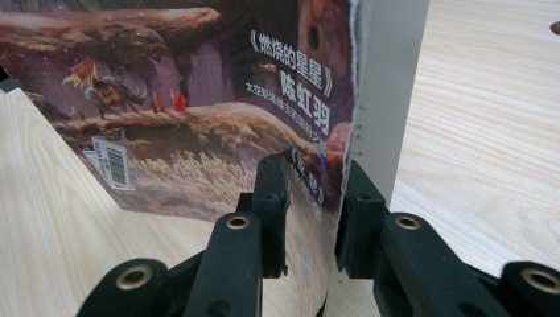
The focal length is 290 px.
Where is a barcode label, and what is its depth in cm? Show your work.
Position in the image: (110, 155)
Opposite edges: (94, 137), (134, 189)
Span in pixels = √((134 − 94)² + (189 − 137)²) = 66 px
True span ≈ 4.1 cm
Distance = focal length × true span / span in pixels = 290 × 4.1 / 66 = 18.0 cm
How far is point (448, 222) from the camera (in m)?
0.168
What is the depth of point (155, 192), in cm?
18.6
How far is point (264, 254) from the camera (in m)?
0.076
